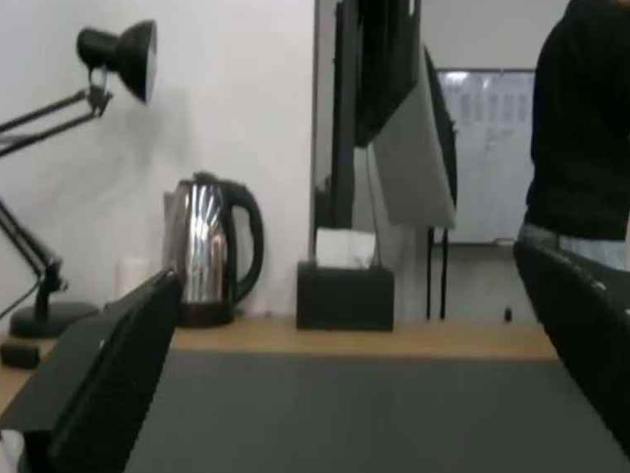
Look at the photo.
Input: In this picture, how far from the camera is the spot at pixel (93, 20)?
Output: 908mm.
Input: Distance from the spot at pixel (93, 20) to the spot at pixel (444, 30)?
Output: 2588mm.
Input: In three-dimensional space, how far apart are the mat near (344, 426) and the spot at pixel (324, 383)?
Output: 114mm.
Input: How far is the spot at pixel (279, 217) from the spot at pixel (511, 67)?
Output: 2530mm.
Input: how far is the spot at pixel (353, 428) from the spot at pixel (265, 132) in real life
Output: 594mm.
